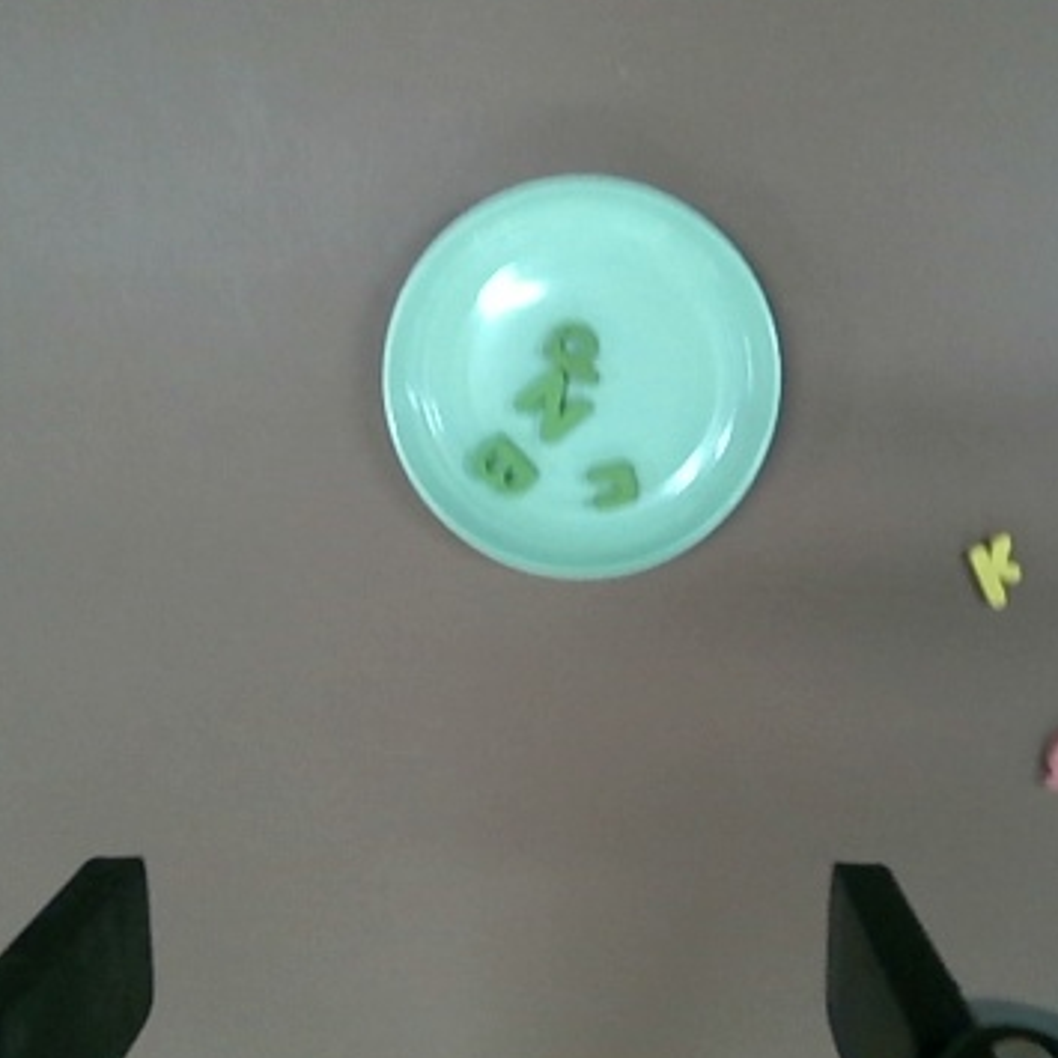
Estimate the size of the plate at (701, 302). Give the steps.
Physical size ~ 20.2 cm
Edges: (582, 177), (582, 579)
Size in the image = 579 - 177 = 402 px
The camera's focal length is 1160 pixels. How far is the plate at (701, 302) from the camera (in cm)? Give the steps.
Distance from the camera = focal length * physical size / size in the image = 1160 * 20.2 / 402 = 58.3 cm
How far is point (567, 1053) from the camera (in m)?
0.675
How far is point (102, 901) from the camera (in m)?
0.136
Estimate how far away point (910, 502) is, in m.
0.613
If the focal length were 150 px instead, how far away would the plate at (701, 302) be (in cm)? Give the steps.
Distance from the camera = focal length * physical size / size in the image = 150 * 20.2 / 402 = 7.5 cm
